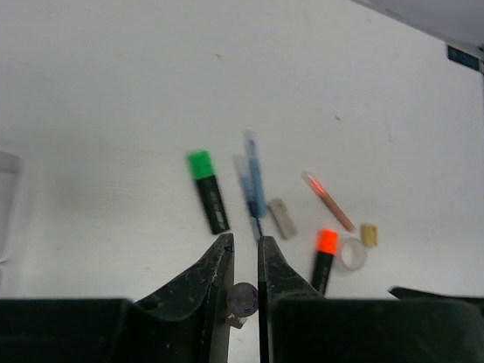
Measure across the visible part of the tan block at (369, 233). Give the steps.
True span ≈ 3.5 cm
Opposite edges: (369, 224), (369, 247)
Apparent span = 247 − 224 = 23 px
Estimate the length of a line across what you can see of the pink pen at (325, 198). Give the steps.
True span ≈ 11.6 cm
Opposite edges: (304, 172), (352, 231)
Apparent span = √((352 − 304)² + (231 − 172)²) = 76 px
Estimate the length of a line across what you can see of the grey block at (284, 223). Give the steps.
True span ≈ 5.8 cm
Opposite edges: (273, 199), (291, 237)
Apparent span = √((291 − 273)² + (237 − 199)²) = 42 px
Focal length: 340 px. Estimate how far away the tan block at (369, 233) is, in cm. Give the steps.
Depth = focal length × true span / apparent span = 340 × 3.5 / 23 = 51.7 cm
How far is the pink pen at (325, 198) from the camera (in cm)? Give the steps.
Depth = focal length × true span / apparent span = 340 × 11.6 / 76 = 51.9 cm
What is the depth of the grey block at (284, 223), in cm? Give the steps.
Depth = focal length × true span / apparent span = 340 × 5.8 / 42 = 47.0 cm
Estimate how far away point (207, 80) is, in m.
0.455
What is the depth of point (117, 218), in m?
0.391
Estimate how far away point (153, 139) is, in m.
0.417
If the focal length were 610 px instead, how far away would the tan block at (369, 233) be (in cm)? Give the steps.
Depth = focal length × true span / apparent span = 610 × 3.5 / 23 = 92.8 cm
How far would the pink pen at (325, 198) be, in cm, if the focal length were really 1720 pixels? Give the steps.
Depth = focal length × true span / apparent span = 1720 × 11.6 / 76 = 262.5 cm
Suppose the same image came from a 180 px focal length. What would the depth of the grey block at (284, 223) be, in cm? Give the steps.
Depth = focal length × true span / apparent span = 180 × 5.8 / 42 = 24.9 cm
